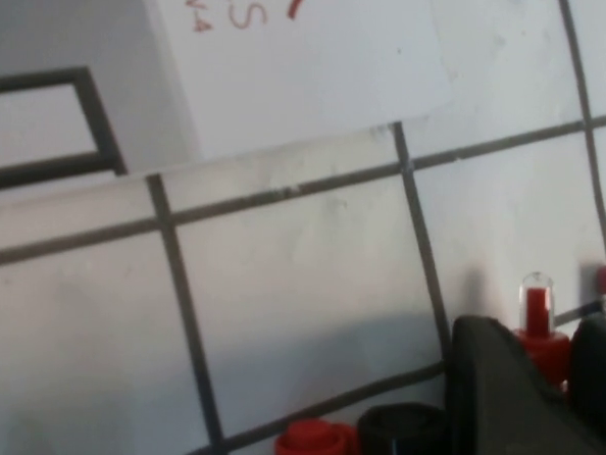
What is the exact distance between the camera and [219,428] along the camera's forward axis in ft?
0.37

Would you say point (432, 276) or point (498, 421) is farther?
point (432, 276)

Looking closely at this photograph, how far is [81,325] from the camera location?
0.350 feet

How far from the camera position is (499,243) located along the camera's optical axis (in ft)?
0.44

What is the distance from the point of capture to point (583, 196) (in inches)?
5.60

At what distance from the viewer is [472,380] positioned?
3.82 inches

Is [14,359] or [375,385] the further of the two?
[375,385]

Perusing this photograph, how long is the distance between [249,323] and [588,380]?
0.192 feet

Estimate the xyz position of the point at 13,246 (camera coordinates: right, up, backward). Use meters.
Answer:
(-0.046, -0.003, -0.098)

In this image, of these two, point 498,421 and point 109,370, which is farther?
point 109,370

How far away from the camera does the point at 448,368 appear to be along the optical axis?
0.12 m

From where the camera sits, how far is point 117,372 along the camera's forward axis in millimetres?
110

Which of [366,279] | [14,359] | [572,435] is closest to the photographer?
[572,435]

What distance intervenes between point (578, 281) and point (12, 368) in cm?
11.9

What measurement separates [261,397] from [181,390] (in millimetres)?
15

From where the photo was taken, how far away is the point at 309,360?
0.12 metres

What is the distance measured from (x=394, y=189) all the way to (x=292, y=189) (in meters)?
0.02

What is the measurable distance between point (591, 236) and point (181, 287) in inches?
3.73

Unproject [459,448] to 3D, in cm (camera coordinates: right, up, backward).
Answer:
(2.7, -3.8, -10.6)

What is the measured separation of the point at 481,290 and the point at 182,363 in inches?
2.55

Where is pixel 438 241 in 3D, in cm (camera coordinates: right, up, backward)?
(2.8, -0.3, -12.8)

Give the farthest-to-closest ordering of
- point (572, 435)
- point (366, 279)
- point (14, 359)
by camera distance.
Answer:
point (366, 279)
point (14, 359)
point (572, 435)

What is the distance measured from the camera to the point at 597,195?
0.14m
